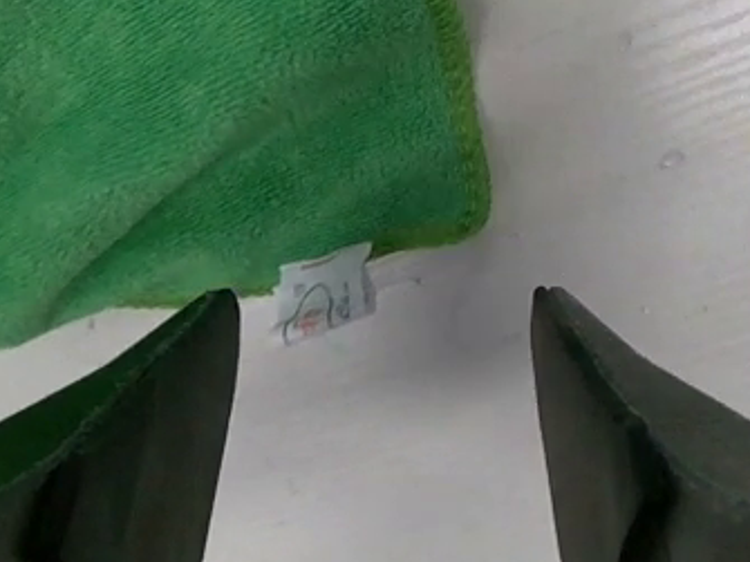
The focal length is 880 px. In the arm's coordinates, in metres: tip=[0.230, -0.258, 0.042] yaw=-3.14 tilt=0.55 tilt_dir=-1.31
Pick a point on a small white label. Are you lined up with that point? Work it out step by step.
Small white label: at (323, 292)
Spot straight below the gripper: (414, 238)
Gap right in the picture ≈ -0.018 m
Gap up in the picture ≈ -0.010 m
Picture right, in the arm's axes = (cos(yaw), sin(yaw)) = (cos(-3.14), sin(-3.14)) = (-1.000, -0.002)
Picture up, in the arm's axes = (-sin(yaw), cos(yaw)) = (0.002, -1.000)
Move = gap right * picture right + gap up * picture up = -0.018 * (-1.000, -0.002) + (-0.010) * (0.002, -1.000) = (0.018, 0.010) m
Target = tip + move = (0.230, -0.258) + (0.018, 0.010) = (0.248, -0.248) m
Length of the move = sqrt(0.018^2 + 0.010^2) = 0.021 m
Lined up (within 0.02 m)? 0.021 >= 0.02, so no
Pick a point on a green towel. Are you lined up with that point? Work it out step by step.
Green towel: at (86, 27)
Spot straight below the gripper: (414, 238)
Gap right in the picture ≈ -0.055 m
Gap up in the picture ≈ 0.044 m
Picture right, in the arm's axes = (cos(yaw), sin(yaw)) = (cos(-3.14), sin(-3.14)) = (-1.000, -0.002)
Picture up, in the arm's axes = (-sin(yaw), cos(yaw)) = (0.002, -1.000)
Move = gap right * picture right + gap up * picture up = -0.055 * (-1.000, -0.002) + 0.044 * (0.002, -1.000) = (0.055, -0.044) m
Target = tip + move = (0.230, -0.258) + (0.055, -0.044) = (0.285, -0.302) m
Length of the move = sqrt(0.055^2 + (-0.044)^2) = 0.070 m
Lined up (within 0.02 m)? 0.070 >= 0.02, so no
